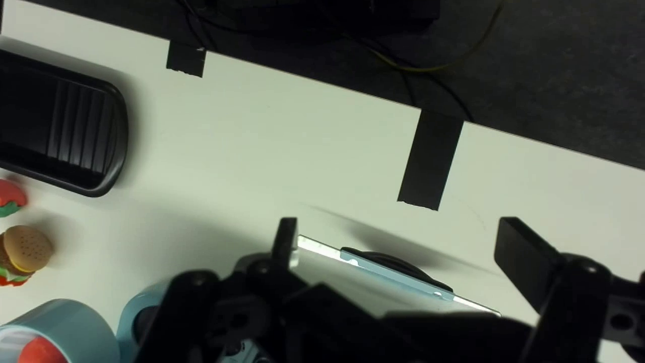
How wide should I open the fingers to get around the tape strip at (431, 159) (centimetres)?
5.0 centimetres

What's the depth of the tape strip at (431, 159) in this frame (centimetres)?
43.7 centimetres

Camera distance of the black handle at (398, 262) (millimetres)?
460 millimetres

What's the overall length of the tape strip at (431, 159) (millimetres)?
112 millimetres

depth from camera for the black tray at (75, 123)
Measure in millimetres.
496 millimetres

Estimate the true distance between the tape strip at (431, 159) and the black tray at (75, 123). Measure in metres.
0.467 metres

